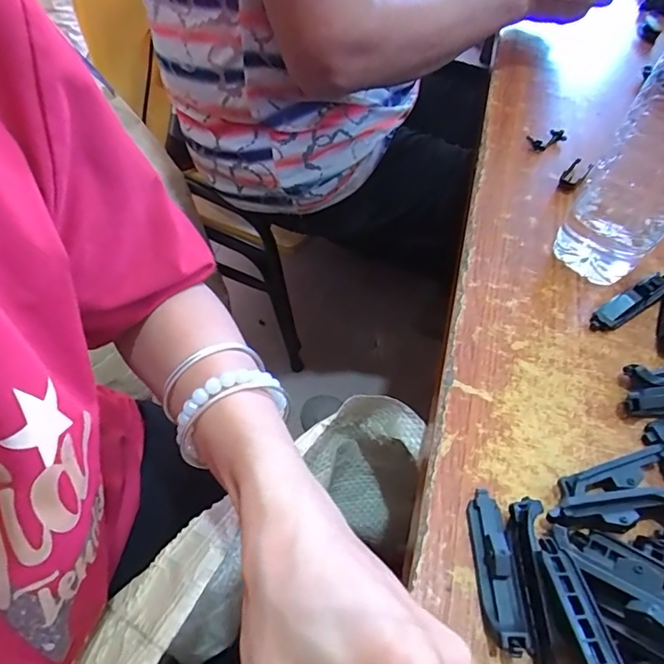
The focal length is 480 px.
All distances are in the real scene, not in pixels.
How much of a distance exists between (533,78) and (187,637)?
0.63m

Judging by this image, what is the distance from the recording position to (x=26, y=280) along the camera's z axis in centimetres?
18.0

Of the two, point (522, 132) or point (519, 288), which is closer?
point (519, 288)

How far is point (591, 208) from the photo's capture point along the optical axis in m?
0.38

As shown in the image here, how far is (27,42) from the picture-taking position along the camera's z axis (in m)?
0.17

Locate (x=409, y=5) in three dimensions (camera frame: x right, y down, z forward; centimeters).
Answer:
(7.0, -29.6, 44.0)

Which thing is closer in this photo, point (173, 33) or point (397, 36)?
point (397, 36)

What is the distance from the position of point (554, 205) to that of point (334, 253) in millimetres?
773

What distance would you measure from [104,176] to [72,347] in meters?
0.08

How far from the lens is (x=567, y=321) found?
1.168ft

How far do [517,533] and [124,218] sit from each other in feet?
0.84

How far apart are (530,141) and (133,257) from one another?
0.41 m

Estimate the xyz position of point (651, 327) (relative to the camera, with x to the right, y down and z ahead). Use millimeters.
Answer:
(234, -3, 355)

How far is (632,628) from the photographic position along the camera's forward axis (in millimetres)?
222

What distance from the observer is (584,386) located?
0.32 m

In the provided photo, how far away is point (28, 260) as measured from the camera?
0.18 m

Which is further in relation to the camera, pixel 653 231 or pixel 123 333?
pixel 653 231

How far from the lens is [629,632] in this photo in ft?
0.72

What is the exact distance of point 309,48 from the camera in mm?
429

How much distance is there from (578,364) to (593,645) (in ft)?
0.57

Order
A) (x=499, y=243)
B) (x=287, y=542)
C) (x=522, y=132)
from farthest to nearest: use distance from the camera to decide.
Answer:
1. (x=522, y=132)
2. (x=499, y=243)
3. (x=287, y=542)

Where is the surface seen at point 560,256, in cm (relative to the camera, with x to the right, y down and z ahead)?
(18.5, -6.1, 39.3)

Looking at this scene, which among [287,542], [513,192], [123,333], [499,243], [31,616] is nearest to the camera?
[287,542]
